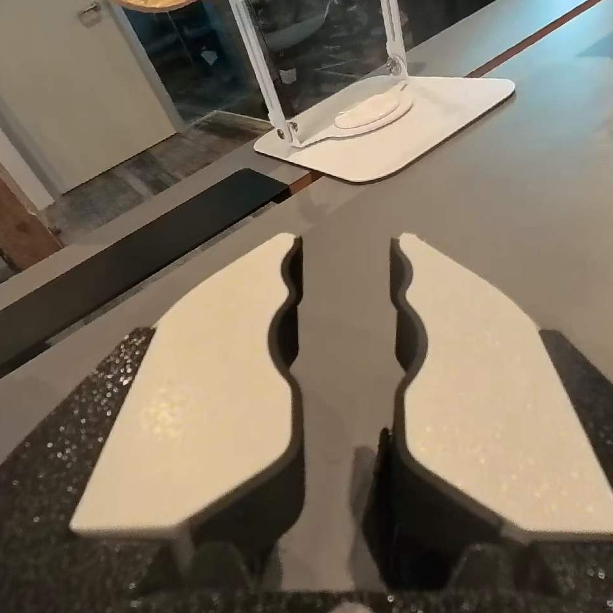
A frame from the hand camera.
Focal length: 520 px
* **the point at <191, 146> camera range (meters):** 3.4
* **deeper object, the point at <195, 220> vs the point at <193, 6>:** point at <193, 6>
* **estimated depth of the point at <187, 93> (meters):** 3.7
* **the point at <557, 18> distance from viewpoint (meters):** 0.5
* **lens-to-point at <146, 95> distance (meters):** 3.6
* **the point at <90, 37> z distance from camera (meters):** 3.3
